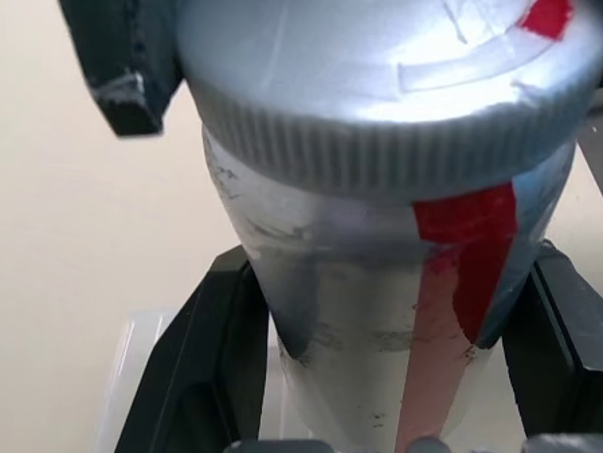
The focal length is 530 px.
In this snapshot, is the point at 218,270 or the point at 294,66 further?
the point at 218,270

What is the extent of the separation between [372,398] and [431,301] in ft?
0.119

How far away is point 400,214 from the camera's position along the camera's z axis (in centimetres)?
6.8

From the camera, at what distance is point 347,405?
0.378ft

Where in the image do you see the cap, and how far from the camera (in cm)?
[395,28], 6.5 cm

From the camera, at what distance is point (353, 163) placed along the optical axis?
63 mm

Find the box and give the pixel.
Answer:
[113,403]

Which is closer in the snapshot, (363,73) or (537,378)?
(363,73)

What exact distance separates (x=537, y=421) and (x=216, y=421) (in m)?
0.060

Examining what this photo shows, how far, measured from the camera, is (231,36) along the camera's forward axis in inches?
2.70

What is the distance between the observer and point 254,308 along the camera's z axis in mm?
115

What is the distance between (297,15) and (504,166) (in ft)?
0.107

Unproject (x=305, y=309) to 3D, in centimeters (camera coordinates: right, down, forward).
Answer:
(0.1, 1.4, 9.2)

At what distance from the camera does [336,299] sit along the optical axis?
8.5 centimetres

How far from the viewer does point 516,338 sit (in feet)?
0.356

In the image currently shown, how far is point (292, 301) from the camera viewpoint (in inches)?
3.65

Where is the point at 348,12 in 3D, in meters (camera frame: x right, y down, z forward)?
(0.006, -0.027, 0.068)
